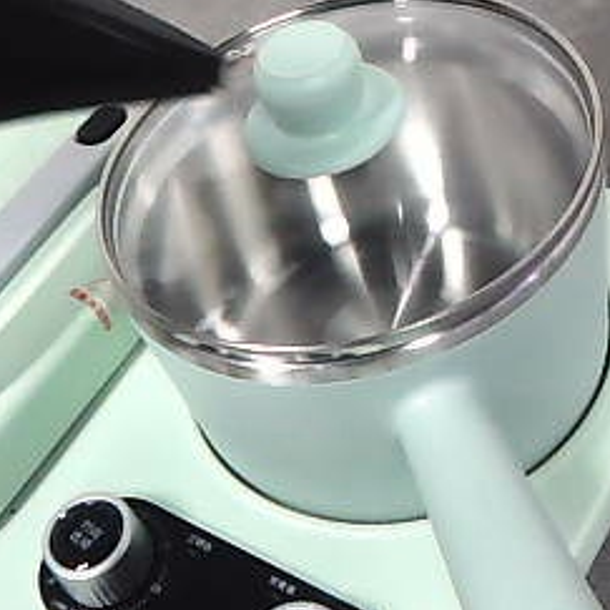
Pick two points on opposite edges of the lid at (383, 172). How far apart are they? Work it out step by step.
Physical size ≈ 15.1 cm
Endpoints: (113, 273), (596, 94)
Size in the image = √((596 - 113)² + (273 - 94)²) = 515 px
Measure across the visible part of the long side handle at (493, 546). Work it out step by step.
Physical size ≈ 2.9 cm
Endpoints: (450, 572), (548, 515)
Size in the image = √((548 - 450)² + (572 - 515)²) = 113 px
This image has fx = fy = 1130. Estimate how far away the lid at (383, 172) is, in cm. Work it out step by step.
Distance = focal length × physical size / size in the image = 1130 × 15.1 / 515 = 33.1 cm
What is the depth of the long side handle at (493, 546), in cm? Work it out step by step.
Distance = focal length × physical size / size in the image = 1130 × 2.9 / 113 = 29.0 cm
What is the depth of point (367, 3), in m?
0.367
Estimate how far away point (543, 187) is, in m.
0.328
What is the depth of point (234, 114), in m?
0.368
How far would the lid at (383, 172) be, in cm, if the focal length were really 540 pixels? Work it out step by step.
Distance = focal length × physical size / size in the image = 540 × 15.1 / 515 = 15.8 cm
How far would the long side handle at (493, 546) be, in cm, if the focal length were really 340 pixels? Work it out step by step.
Distance = focal length × physical size / size in the image = 340 × 2.9 / 113 = 8.7 cm
